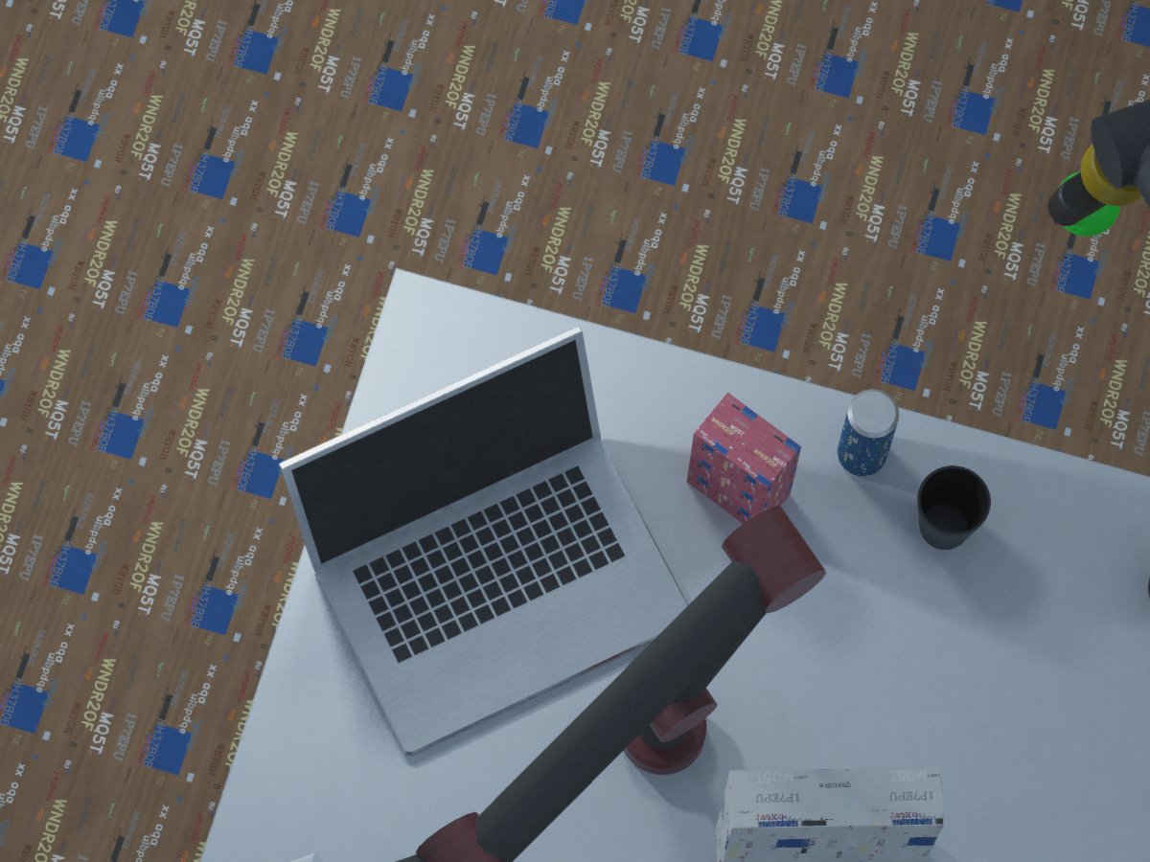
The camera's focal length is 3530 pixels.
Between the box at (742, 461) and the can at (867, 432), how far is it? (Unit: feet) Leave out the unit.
0.5
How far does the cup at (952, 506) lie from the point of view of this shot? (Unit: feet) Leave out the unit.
12.2
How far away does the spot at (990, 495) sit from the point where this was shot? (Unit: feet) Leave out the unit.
12.2
